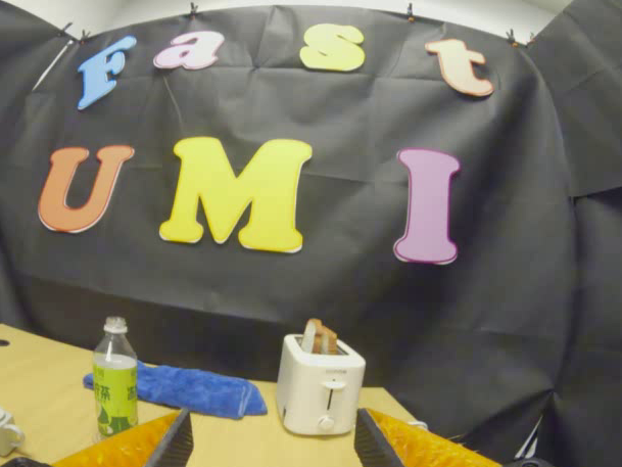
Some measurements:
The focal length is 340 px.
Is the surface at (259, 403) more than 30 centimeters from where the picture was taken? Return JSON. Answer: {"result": true}
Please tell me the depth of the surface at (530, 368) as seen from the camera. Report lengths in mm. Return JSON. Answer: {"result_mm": 610}
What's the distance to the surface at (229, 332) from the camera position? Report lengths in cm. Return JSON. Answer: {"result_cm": 72.5}
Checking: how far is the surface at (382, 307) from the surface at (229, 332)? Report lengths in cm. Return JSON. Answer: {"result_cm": 36.7}
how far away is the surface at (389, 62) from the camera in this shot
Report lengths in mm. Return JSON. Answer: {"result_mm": 853}
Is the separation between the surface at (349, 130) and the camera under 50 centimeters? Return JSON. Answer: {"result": false}
